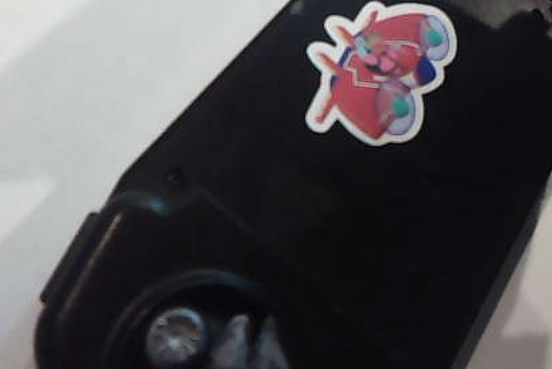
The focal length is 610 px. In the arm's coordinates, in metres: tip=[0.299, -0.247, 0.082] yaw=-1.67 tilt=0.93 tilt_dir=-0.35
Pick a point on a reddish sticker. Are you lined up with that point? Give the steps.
Reddish sticker: at (388, 58)
Where the gripper would land if it went straight down: (194, 346)
Offset right in the image ≈ 0.036 m
Offset up in the image ≈ 0.066 m
Image right, in the arm's axes = (cos(yaw), sin(yaw)) = (cos(-1.67), sin(-1.67)) = (-0.099, -0.995)
Image up, in the arm's axes = (-sin(yaw), cos(yaw)) = (0.995, -0.099)
Move = offset right · image right + offset up · image up = 0.036 · (-0.099, -0.995) + 0.066 · (0.995, -0.099) = (0.062, -0.042) m
Target = tip + move = (0.299, -0.247) + (0.062, -0.042) = (0.361, -0.289) m
Length of the move = √(0.062² + (-0.042)²) = 0.075 m
Lined up (within 0.02 m)? 0.075 ≥ 0.02, so no
